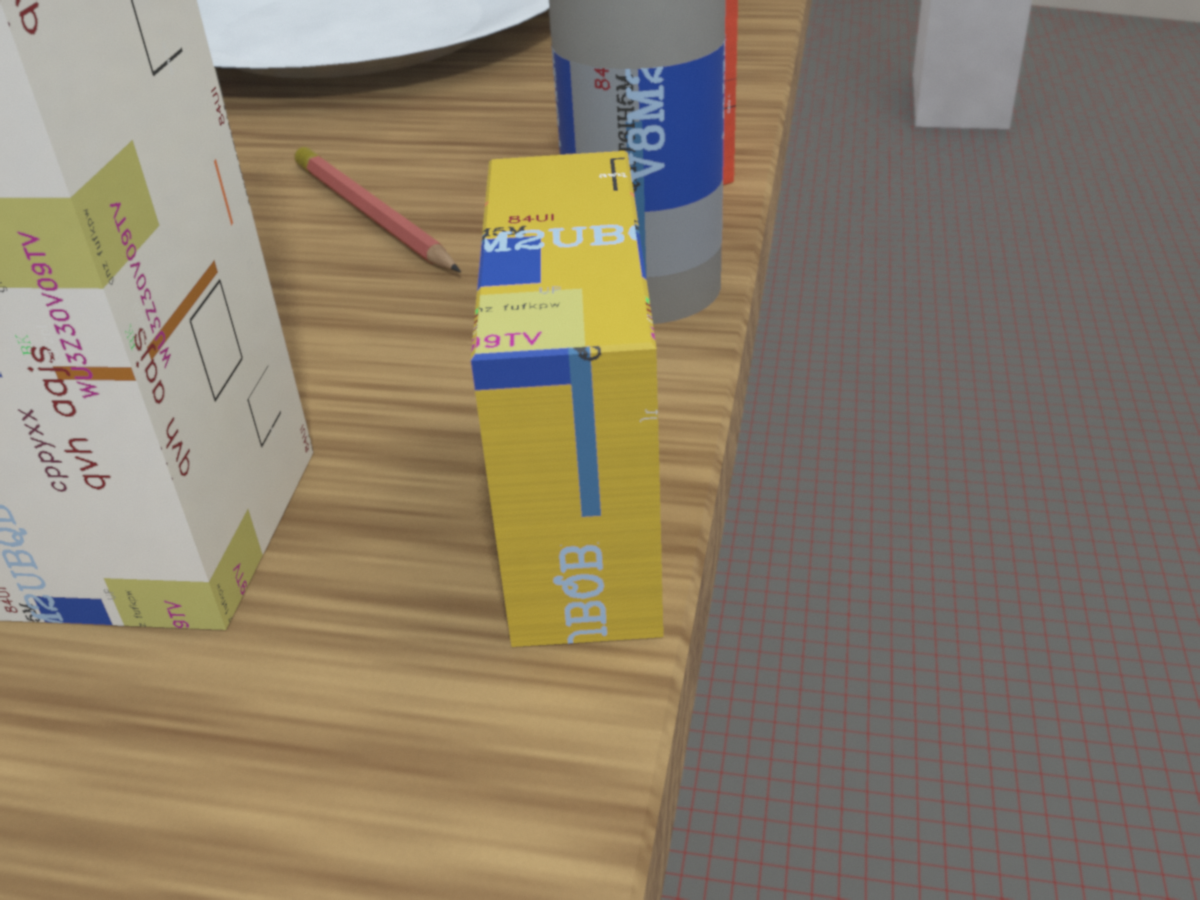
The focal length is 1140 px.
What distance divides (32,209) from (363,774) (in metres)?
0.11

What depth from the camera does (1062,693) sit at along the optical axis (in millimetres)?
1062

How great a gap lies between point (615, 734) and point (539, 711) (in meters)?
0.01

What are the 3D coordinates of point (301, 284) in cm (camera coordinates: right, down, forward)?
(-9.1, -5.1, 35.0)

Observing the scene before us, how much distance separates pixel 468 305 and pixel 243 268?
10.3cm

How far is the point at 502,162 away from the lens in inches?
9.63

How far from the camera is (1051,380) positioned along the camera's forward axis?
1460 millimetres

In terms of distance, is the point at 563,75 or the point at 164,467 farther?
the point at 563,75

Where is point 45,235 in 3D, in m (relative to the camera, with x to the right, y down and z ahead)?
(-0.087, -0.034, 0.180)

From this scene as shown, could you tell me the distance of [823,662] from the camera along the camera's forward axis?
1106 mm

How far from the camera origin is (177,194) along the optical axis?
0.21 m

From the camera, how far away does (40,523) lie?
22.0 centimetres

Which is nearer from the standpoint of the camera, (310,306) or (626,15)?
(626,15)

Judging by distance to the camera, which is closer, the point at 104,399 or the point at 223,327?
the point at 104,399

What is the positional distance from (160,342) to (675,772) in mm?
125

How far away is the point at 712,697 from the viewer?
1.08 meters

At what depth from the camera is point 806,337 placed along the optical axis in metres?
1.57
